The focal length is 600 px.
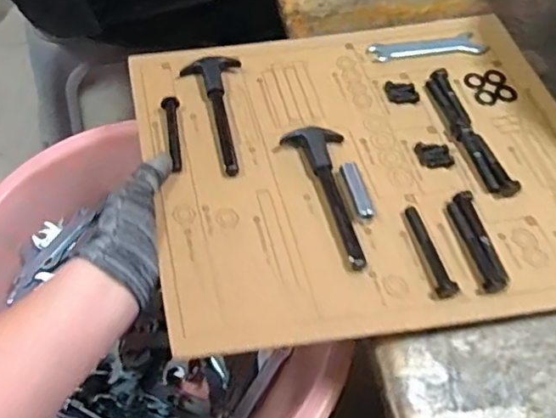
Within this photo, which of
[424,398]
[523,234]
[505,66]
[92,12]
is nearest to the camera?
[424,398]

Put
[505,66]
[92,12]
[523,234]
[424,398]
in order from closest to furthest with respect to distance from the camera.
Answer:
[424,398] → [523,234] → [505,66] → [92,12]

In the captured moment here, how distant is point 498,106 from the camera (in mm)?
589

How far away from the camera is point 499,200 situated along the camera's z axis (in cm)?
52.8

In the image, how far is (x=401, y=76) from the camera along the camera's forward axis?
59.2cm

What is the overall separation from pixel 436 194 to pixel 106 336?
0.29 metres

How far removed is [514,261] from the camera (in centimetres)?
49.9

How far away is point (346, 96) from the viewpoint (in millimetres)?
575

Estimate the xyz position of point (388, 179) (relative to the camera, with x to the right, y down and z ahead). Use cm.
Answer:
(8.9, -2.6, 52.7)

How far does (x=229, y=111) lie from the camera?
0.54 meters

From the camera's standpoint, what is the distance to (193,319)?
1.390 feet

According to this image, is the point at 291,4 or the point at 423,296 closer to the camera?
the point at 423,296

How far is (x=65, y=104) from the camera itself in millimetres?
1085

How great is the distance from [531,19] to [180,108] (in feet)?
1.25

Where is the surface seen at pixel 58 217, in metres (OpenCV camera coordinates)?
(-0.246, 0.010, 0.653)

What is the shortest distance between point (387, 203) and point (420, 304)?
8.6 centimetres

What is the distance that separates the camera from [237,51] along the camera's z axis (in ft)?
1.92

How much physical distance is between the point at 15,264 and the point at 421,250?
407mm

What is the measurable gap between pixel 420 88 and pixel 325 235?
191mm

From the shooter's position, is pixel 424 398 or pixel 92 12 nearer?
pixel 424 398

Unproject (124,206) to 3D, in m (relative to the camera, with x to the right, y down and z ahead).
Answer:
(-0.115, -0.001, 0.441)

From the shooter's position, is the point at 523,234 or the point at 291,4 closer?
the point at 523,234

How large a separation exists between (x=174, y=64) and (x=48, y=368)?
1.006 ft
